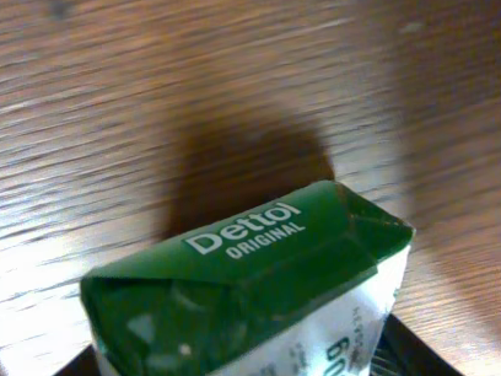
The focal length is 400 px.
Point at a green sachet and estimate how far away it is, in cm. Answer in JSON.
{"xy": [247, 305], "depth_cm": 5.5}
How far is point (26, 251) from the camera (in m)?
0.09
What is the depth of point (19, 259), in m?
0.09
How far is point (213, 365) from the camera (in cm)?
5.0
